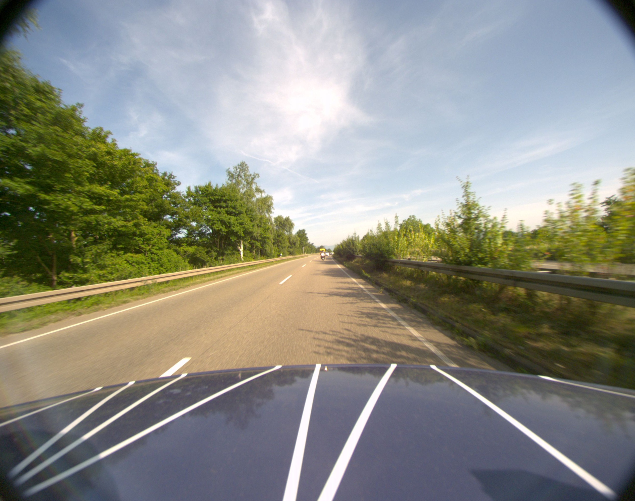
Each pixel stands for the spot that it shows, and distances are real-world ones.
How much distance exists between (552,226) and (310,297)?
6.37m

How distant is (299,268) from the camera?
20808mm

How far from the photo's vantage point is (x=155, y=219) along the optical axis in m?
17.4

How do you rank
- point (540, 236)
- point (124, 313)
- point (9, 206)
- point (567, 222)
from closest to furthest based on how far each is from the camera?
point (567, 222)
point (540, 236)
point (124, 313)
point (9, 206)

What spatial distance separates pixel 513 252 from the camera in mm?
4309

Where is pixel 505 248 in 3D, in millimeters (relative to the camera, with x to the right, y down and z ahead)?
(4127, -88, 4920)

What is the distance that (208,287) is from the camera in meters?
11.3

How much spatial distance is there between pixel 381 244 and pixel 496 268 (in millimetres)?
7564

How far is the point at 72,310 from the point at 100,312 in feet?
1.87

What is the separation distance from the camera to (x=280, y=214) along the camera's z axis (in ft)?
206

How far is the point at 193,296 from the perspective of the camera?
8.92m

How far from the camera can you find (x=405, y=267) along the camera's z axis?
30.7ft

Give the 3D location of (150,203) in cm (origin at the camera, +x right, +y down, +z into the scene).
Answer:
(-1200, -354, 1587)

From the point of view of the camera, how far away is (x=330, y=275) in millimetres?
14650

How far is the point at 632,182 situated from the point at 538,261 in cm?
185

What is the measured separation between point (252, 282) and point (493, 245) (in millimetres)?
10738

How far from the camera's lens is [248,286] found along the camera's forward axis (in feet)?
36.8

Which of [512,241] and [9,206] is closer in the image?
[512,241]

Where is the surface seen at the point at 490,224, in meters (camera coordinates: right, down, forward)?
(3.99, -0.66, 5.19)

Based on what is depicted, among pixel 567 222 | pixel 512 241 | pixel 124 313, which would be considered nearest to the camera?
pixel 567 222

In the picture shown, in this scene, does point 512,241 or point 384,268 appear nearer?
point 512,241

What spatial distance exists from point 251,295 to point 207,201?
14.8 metres

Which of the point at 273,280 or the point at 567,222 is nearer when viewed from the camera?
the point at 567,222
